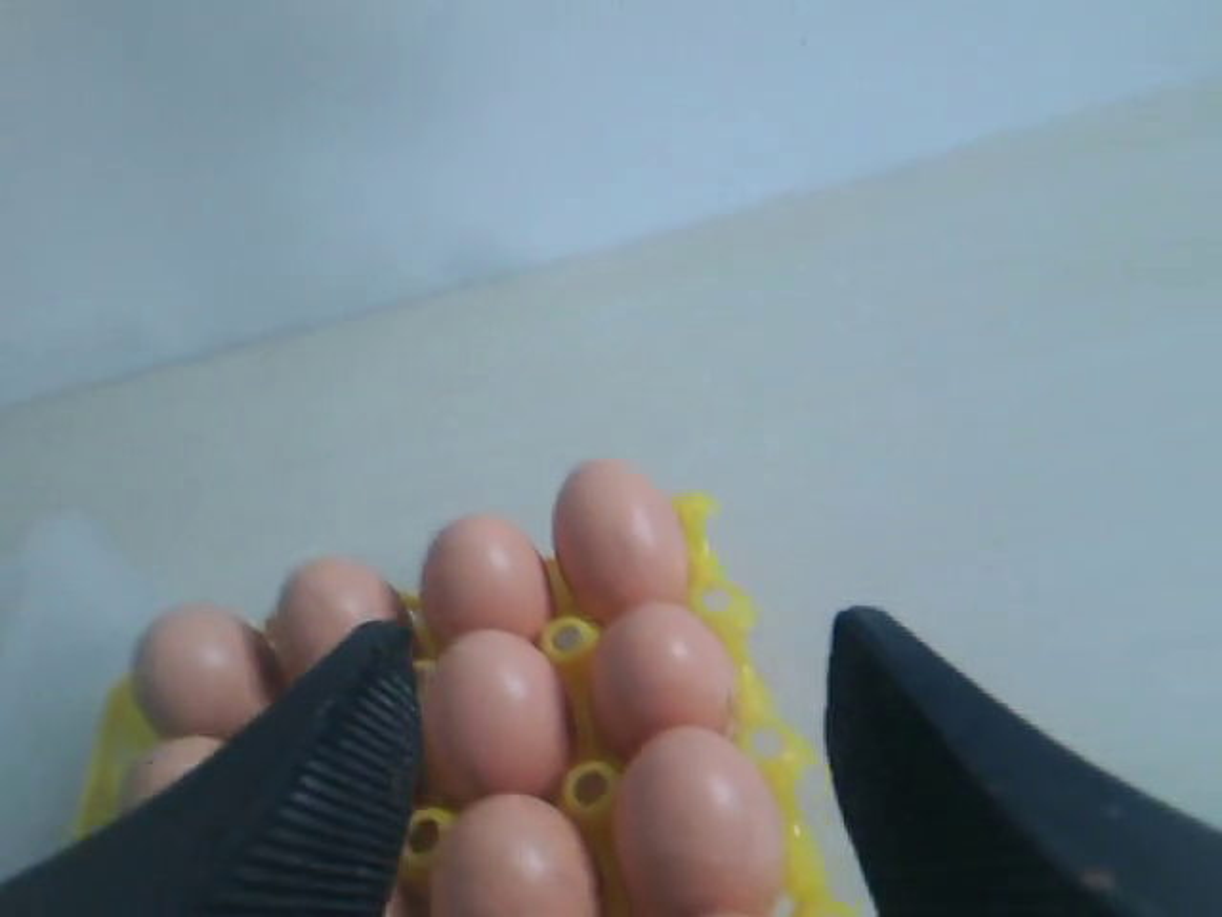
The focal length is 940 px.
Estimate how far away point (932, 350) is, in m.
0.40
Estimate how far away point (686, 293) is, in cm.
47.1
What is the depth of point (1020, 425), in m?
0.36
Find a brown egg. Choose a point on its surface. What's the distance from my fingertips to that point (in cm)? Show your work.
Where the fingertips would meet: at (621, 686), depth ~ 12.0 cm
Brown egg: at (510, 858), depth ~ 22.2 cm
Forward = object depth - fingertip depth = 22.2 - 12.0 = 10.2 cm
Right of the fingertips ~ -2.4 cm
Down from the fingertips ~ 6.8 cm
Total distance = sqrt(forward**2 + right**2 + down**2) = sqrt(10.2**2 + (-2.4)**2 + 6.8**2) = 12.5 cm
